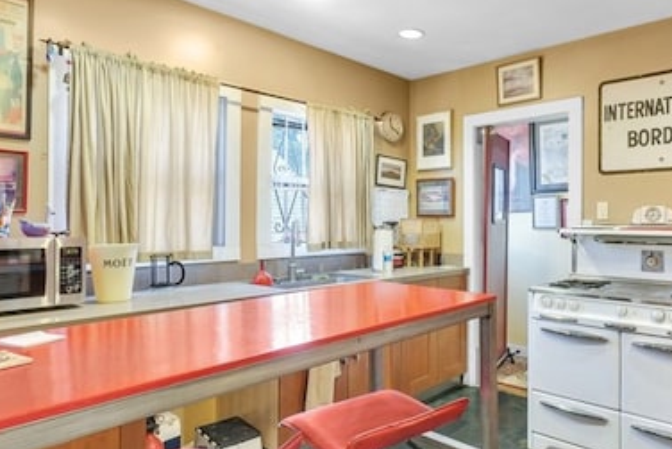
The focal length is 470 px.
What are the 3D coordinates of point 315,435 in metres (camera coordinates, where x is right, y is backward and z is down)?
(-0.04, -1.22, 0.52)

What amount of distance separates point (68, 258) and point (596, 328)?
2.42 meters

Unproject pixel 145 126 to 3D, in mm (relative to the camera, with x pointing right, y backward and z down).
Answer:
(-946, -2675, -518)

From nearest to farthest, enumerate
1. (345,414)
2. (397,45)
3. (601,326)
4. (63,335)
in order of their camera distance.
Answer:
1. (63,335)
2. (345,414)
3. (601,326)
4. (397,45)

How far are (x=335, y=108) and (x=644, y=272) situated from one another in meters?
2.35

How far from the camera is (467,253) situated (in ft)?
12.0

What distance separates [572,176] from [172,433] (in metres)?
2.73

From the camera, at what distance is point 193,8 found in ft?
9.34

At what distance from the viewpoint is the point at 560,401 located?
2.37 metres

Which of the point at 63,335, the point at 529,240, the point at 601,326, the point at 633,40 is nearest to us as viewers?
the point at 63,335

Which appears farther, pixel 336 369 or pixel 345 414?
pixel 336 369

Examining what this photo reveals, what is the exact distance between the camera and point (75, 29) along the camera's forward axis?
250 cm

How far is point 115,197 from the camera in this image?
2584 mm

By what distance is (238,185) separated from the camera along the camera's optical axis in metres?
3.10

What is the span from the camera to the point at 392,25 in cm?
292

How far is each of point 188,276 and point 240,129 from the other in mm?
933

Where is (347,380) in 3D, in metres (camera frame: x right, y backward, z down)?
(0.10, -2.87, 0.92)

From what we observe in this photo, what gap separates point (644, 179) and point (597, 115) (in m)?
0.52

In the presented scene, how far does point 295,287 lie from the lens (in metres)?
2.99

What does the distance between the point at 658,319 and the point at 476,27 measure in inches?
79.5

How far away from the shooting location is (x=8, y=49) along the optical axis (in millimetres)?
2335

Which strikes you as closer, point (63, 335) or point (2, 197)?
point (63, 335)
